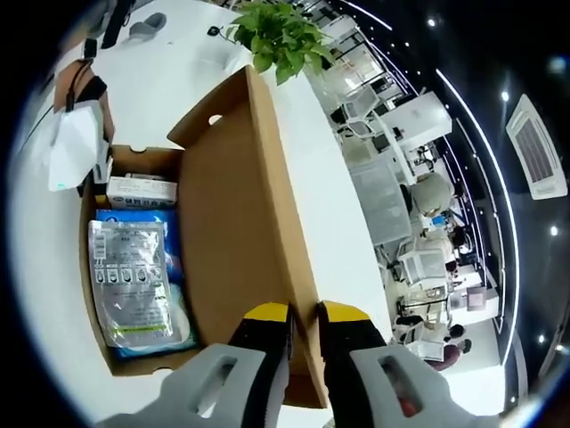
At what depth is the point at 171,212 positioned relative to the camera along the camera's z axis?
22.5cm

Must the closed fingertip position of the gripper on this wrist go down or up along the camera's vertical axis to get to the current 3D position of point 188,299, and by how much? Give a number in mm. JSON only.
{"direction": "down", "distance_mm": 54}

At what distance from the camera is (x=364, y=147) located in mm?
3404

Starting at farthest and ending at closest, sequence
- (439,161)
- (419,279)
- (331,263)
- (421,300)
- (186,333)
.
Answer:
(439,161) > (421,300) > (419,279) > (331,263) > (186,333)

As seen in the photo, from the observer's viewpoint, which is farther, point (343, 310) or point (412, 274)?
point (412, 274)

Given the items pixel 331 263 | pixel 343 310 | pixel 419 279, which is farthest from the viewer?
pixel 419 279

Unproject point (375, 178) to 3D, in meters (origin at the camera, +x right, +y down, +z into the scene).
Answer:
(0.450, -0.220, 0.998)

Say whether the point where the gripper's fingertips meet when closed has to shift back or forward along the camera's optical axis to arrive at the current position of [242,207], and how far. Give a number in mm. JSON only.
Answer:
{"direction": "forward", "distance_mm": 46}

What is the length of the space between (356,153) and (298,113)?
252.1 centimetres

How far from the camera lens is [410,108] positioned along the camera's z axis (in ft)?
13.262

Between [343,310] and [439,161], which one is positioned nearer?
[343,310]

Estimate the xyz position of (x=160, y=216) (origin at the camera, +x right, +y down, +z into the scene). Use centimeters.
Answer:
(-18.7, -0.2, 21.2)

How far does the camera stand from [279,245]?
10.6cm

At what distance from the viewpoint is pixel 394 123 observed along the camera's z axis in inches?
173.08

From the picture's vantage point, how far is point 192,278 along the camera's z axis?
0.203 metres

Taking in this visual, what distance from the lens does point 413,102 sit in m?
3.935

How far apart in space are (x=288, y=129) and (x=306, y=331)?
24.27 inches

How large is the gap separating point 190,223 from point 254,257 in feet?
0.367

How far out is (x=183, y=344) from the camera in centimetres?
17.4

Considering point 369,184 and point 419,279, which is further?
point 419,279

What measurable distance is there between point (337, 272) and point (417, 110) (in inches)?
224.69

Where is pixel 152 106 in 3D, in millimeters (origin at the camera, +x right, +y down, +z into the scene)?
(-319, -246, 272)

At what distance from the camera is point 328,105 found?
292.2 centimetres

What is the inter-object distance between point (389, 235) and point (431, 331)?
213.5cm

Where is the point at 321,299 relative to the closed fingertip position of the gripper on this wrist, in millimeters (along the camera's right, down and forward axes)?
(52, 152, 320)

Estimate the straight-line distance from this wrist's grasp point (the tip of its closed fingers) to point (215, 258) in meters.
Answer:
0.114

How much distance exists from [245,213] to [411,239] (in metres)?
2.428
